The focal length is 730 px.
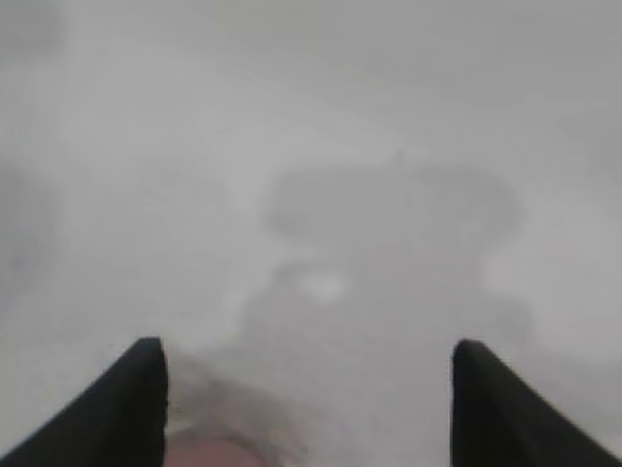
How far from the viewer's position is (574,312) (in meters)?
0.25

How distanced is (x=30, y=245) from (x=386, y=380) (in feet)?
0.45

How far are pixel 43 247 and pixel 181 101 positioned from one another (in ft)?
0.24

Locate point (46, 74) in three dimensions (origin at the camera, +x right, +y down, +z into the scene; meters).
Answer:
(-0.099, -0.059, 0.272)

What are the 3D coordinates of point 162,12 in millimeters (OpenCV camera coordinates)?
(-55, -83, 270)

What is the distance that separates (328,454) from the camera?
0.25 meters

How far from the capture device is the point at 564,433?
0.09 meters

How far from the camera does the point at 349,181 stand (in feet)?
0.85

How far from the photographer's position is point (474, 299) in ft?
0.82

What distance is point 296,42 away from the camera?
10.40 inches

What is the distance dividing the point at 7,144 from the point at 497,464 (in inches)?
8.98

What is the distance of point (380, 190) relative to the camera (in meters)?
0.26

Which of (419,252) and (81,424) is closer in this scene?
(81,424)

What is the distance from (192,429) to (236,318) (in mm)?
40

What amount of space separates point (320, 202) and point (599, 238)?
0.10m

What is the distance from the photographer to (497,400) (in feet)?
0.33

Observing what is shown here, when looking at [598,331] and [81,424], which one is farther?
[598,331]

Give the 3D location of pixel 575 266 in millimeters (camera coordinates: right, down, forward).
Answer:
(90, 11, 249)

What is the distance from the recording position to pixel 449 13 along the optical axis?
0.853 ft
